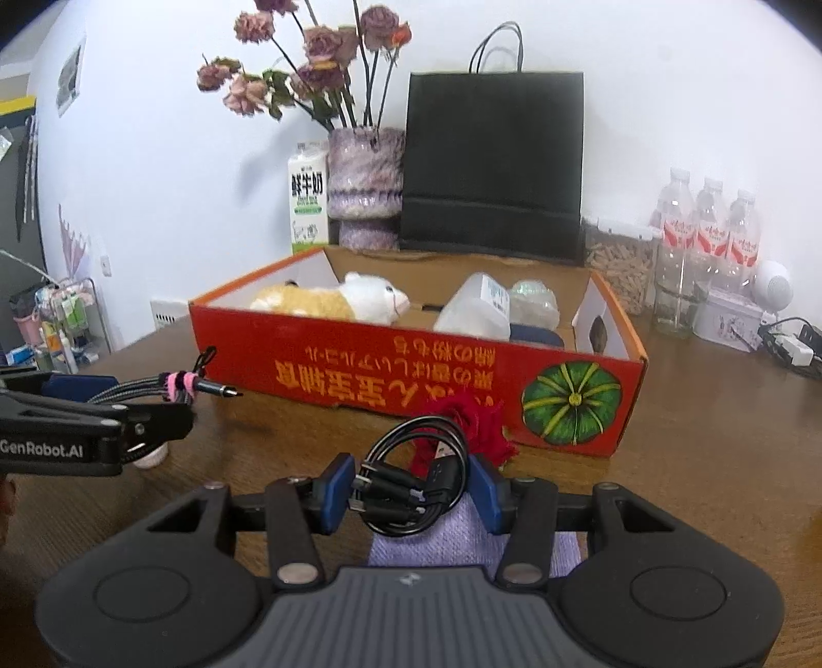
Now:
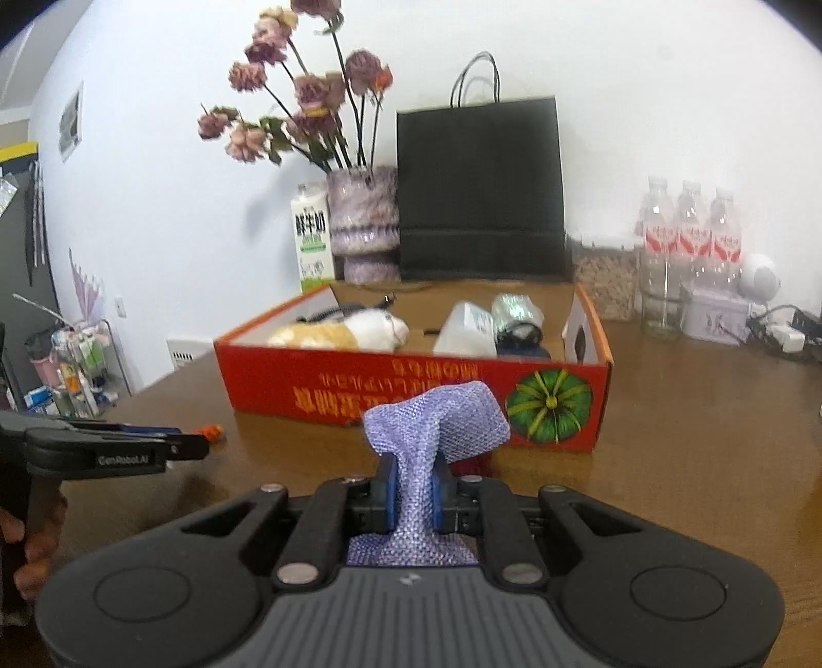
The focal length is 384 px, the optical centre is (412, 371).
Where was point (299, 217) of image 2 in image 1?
[296, 177]
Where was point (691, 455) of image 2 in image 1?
[711, 467]
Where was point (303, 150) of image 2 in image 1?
[306, 106]
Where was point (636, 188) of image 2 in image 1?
[656, 178]
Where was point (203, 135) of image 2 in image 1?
[202, 86]
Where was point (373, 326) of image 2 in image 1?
[372, 296]
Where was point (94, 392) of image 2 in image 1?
[74, 352]
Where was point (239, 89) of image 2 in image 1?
[244, 39]
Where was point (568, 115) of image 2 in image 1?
[591, 95]
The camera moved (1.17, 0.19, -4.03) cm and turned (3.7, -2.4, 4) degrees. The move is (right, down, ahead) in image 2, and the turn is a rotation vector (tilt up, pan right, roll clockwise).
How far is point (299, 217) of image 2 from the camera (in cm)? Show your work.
Match in image 1: (296, 177)
Lens distortion: too large to triangulate
Estimated depth: about 65.0 cm
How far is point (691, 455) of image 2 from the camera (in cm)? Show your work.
Match in image 1: (711, 467)
Lens distortion: too large to triangulate
Estimated depth: about 22.9 cm
